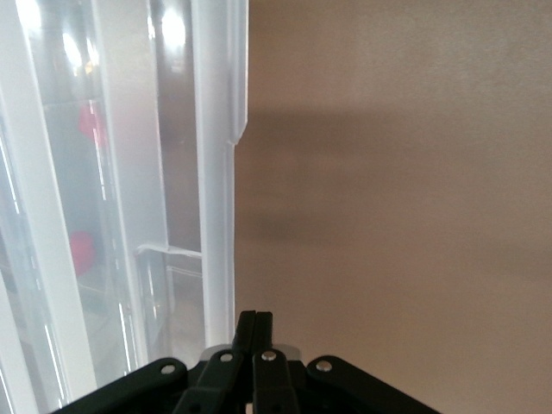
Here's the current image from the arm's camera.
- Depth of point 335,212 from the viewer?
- 11.9 inches
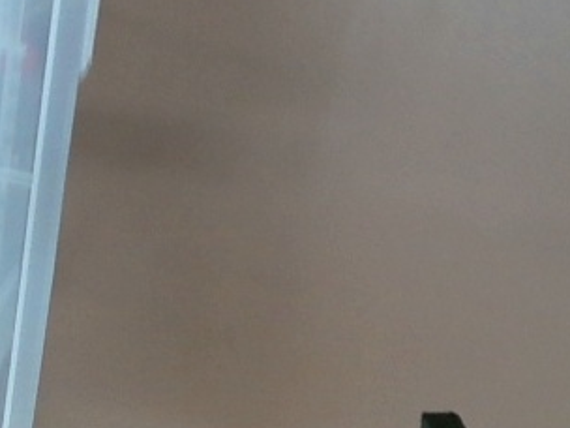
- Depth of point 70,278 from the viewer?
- 20.6 inches
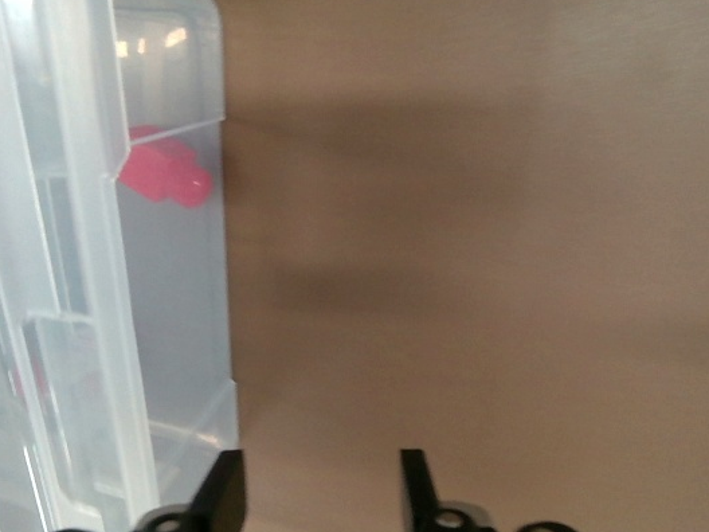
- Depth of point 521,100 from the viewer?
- 10.8 inches
